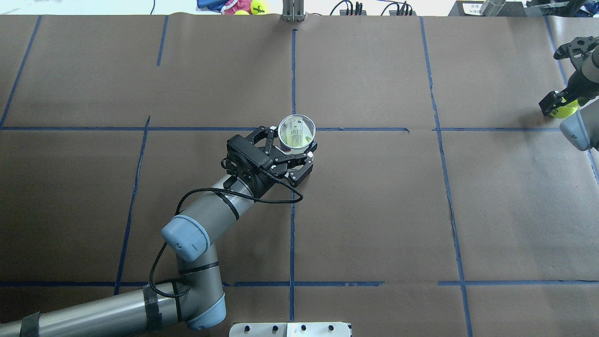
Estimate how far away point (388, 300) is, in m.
0.74
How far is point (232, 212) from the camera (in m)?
0.56
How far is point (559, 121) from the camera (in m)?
0.90
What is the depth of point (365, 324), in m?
0.73
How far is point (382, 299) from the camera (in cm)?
74.4
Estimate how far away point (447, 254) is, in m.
0.79
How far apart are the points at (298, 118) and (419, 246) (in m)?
0.43
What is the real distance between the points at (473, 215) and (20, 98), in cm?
126.8
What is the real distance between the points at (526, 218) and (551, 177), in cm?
14.1
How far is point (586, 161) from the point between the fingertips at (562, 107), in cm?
15.4
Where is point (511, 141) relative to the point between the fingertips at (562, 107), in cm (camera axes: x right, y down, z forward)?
-13.6, 9.0, 0.2
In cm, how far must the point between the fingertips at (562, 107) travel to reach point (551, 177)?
19.9
